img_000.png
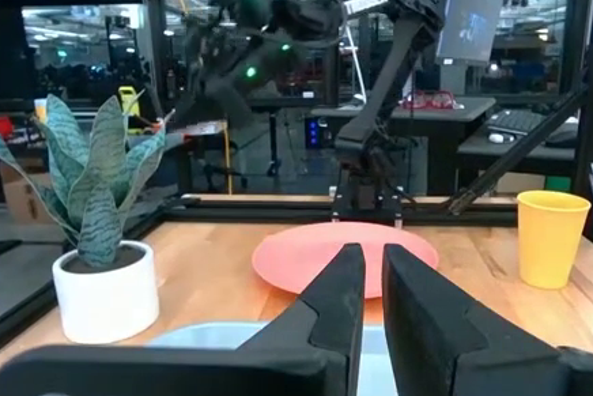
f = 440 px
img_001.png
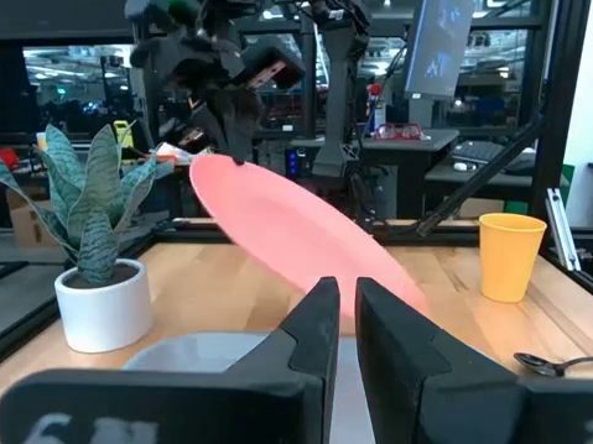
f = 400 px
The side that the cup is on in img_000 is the right.
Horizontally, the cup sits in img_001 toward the right.
